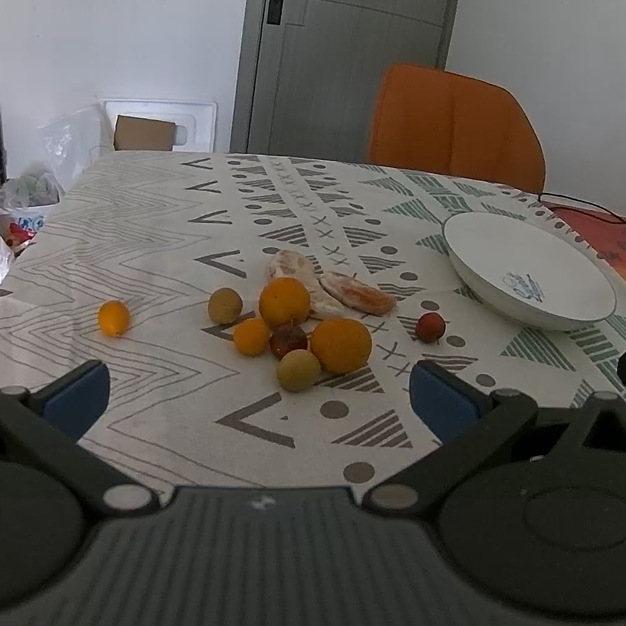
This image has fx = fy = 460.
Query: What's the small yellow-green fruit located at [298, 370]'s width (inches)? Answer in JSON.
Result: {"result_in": 1.1}
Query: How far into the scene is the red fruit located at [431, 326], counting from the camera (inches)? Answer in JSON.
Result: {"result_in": 13.2}
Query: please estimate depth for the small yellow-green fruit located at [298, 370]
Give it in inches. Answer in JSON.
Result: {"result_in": 11.0}
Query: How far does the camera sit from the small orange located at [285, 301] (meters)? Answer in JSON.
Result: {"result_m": 0.325}
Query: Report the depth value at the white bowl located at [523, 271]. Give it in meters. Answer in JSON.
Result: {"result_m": 0.457}
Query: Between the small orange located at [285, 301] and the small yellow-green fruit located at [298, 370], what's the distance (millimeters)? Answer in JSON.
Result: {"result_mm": 61}
